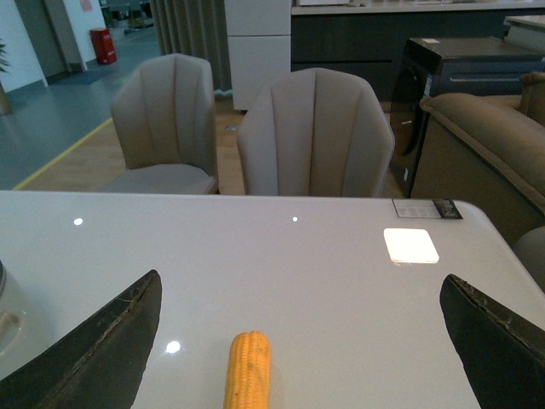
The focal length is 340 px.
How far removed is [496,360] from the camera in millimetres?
79

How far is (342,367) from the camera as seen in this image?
0.44 metres

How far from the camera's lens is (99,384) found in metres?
0.07

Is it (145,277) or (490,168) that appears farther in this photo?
(490,168)

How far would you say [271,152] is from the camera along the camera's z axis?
109.5 centimetres

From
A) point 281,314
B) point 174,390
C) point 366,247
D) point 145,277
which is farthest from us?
point 366,247

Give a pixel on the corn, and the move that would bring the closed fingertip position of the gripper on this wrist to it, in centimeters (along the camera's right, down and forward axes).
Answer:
(248, 369), offset (-3.5, 15.7, 27.6)

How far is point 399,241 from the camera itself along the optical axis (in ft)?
2.20

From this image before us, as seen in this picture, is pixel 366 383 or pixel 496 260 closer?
pixel 366 383

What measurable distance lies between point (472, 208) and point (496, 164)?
0.48 metres

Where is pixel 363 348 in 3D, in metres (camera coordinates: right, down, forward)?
(0.124, 0.192, 0.464)

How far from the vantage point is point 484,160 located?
1.22m

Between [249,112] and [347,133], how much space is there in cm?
31.2

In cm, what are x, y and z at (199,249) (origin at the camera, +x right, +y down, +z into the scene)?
(-14.2, 7.9, 66.0)

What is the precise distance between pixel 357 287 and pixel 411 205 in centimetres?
30.3

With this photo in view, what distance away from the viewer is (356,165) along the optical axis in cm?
108.7

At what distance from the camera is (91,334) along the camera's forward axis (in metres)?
0.07

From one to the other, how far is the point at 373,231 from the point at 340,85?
55.3 cm
